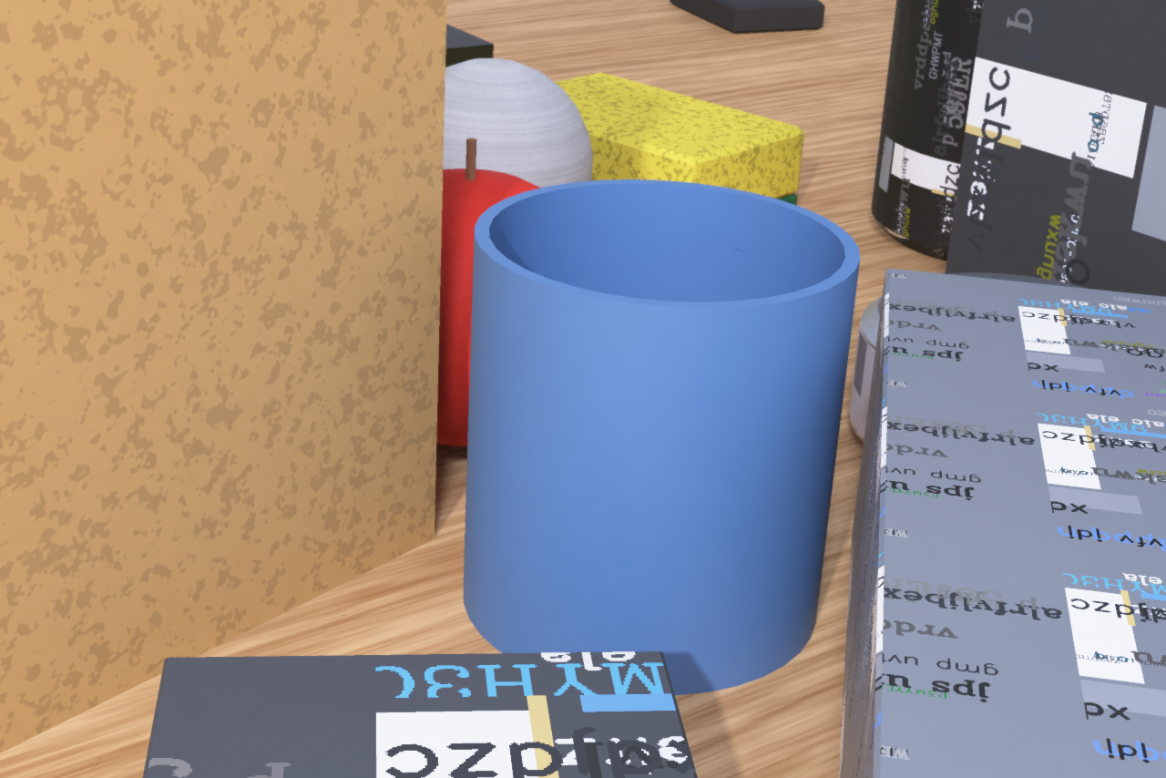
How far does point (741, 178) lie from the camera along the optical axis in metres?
0.639

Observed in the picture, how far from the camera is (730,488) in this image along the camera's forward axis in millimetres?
355

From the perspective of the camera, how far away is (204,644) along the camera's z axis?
0.377 metres

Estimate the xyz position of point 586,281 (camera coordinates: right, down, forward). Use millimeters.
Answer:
(1, -24, 413)

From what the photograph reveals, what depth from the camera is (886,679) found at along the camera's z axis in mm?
254

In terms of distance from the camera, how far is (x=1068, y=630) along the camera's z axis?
268 millimetres

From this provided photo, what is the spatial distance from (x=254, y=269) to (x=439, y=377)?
0.089 m

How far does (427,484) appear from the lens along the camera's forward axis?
0.419 m

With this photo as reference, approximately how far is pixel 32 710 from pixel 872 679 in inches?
6.62

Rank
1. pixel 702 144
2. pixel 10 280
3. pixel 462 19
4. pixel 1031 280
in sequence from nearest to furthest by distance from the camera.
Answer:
pixel 10 280 → pixel 1031 280 → pixel 702 144 → pixel 462 19

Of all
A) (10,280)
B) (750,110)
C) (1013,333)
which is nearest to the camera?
(10,280)

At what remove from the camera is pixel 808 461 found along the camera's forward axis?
1.200 ft

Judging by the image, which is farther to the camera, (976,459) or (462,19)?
(462,19)

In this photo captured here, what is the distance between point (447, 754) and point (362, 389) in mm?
111

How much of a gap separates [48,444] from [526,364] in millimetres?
90

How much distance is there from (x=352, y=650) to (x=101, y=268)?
101 millimetres

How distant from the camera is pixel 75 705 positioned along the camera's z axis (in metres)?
0.353

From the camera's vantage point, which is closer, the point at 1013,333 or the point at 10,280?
the point at 10,280

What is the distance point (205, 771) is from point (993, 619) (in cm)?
12.7

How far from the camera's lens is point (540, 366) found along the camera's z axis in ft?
1.153

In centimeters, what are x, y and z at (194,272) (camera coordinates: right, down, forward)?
(-7.3, -2.2, 34.4)

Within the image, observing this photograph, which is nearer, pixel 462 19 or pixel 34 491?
pixel 34 491

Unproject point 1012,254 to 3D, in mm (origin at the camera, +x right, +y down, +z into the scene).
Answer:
(130, -41, 551)
